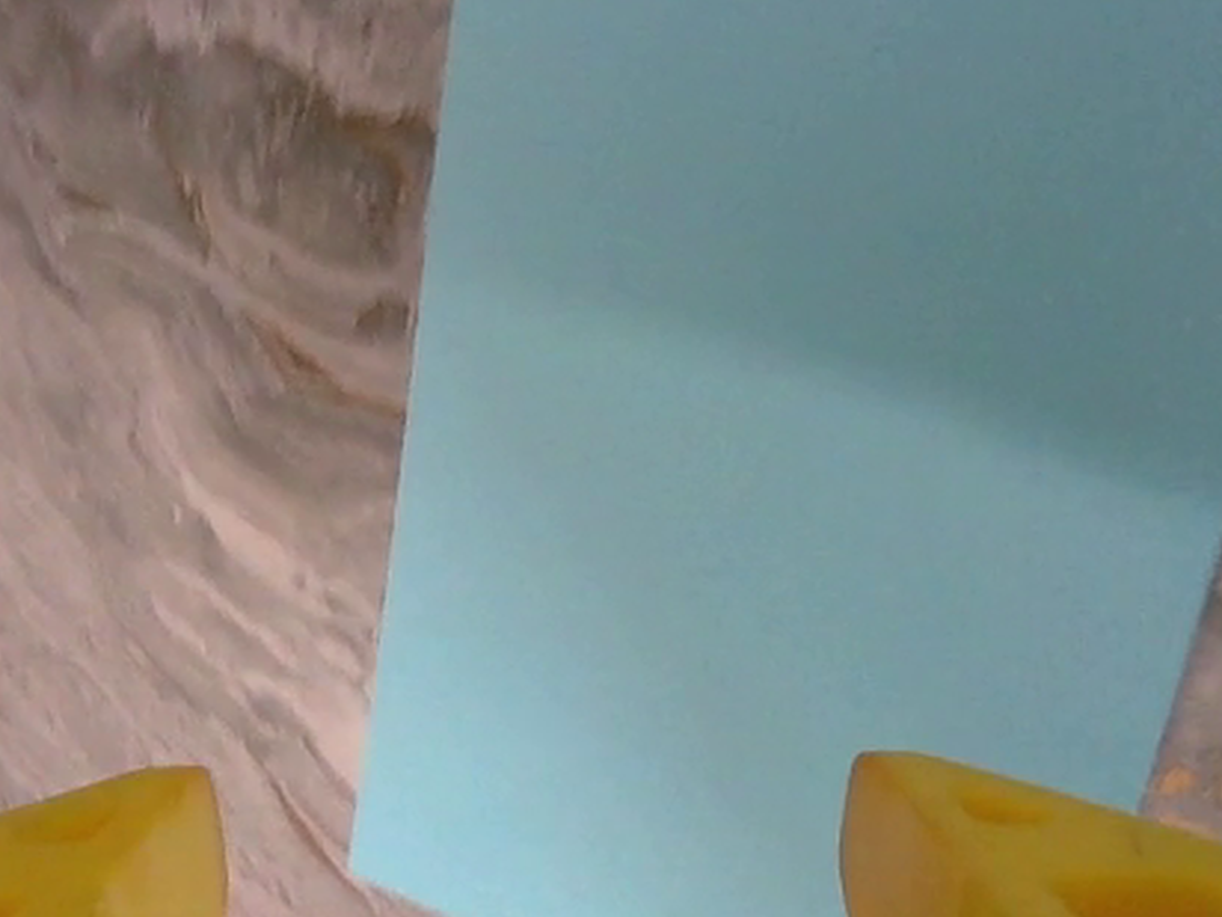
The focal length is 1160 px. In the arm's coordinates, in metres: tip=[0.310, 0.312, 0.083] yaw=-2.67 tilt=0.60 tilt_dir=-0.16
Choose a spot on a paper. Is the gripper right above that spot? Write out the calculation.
Paper: at (876, 319)
Going straight down, the gripper lands at: (779, 600)
Gap right in the image ≈ 0.012 m
Gap up in the image ≈ 0.037 m
Image right, in the arm's axes = (cos(yaw), sin(yaw)) = (cos(-2.67), sin(-2.67)) = (-0.891, -0.454)
Image up, in the arm's axes = (-sin(yaw), cos(yaw)) = (0.454, -0.891)
Move = gap right × image right + gap up × image up = 0.012 × (-0.891, -0.454) + 0.037 × (0.454, -0.891) = (0.006, -0.038) m
Goal = tip + move = (0.310, 0.312) + (0.006, -0.038) = (0.316, 0.274) m
Distance to move = √(0.006² + (-0.038)²) = 0.038 m
Lined up (within 0.02 m)? 0.038 ≥ 0.02, so no
